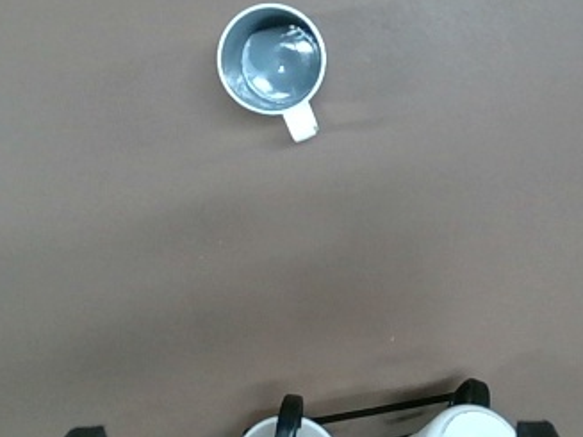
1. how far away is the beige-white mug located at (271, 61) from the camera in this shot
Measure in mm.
596 mm
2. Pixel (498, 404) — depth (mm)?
648 mm
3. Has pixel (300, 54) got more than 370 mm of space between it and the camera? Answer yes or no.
yes
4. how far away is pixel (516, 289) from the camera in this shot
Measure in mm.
625 mm
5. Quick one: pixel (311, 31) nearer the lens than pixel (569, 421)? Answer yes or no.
yes
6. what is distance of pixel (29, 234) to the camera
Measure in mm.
657 mm
